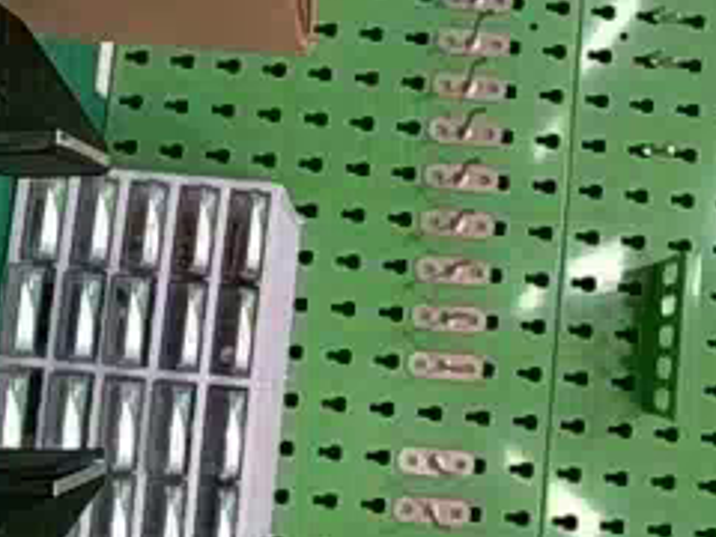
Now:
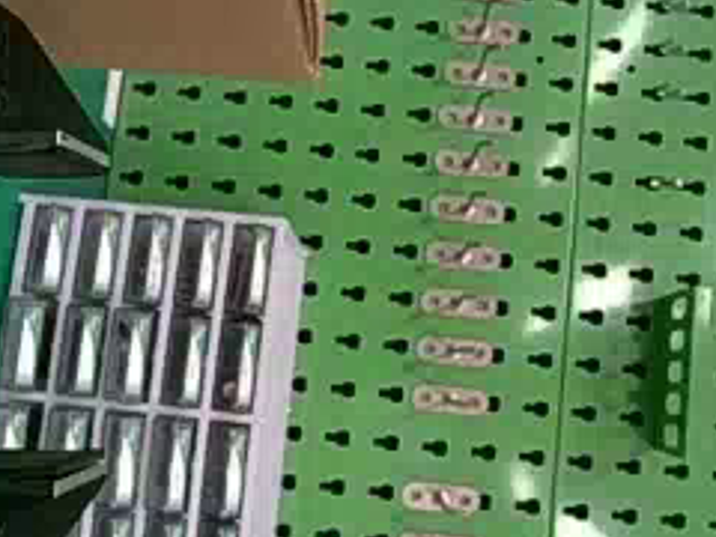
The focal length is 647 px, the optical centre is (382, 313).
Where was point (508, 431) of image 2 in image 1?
[502, 396]
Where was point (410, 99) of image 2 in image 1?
[404, 67]
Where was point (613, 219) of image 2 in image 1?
[605, 186]
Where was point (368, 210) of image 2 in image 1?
[362, 178]
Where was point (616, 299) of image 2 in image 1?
[608, 266]
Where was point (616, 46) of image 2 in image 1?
[609, 13]
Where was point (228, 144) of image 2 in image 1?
[221, 113]
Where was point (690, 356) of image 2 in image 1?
[681, 321]
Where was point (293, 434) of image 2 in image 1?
[291, 401]
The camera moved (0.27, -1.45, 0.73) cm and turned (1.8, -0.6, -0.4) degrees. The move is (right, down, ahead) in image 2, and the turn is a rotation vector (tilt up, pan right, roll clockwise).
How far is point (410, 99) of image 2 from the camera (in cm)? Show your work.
In image 1: (404, 67)
Lens distortion: small
Without the rotation = (404, 67) rotated by (-1.8, 0.6, 0.4) degrees = (412, 90)
Parallax in y = 90 − 99 = -9 px, too small to triangulate
Depth by eye ≈ 78.3 cm
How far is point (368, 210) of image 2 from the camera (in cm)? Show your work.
In image 1: (362, 178)
Lens distortion: small
Without the rotation = (362, 178) rotated by (-1.8, 0.6, 0.4) degrees = (370, 199)
Parallax in y = 199 − 210 = -11 px
Pixels from centre = 199 − 313 = -114 px
Depth = (focal length × move down − pixels from centre × move ahead) / parallax = (647 × (-1.45) − (-114) × 0.73) / (-11) = (-938.15 − (-83.22)) / (-11) = -854.93 / (-11) = 77.7 cm
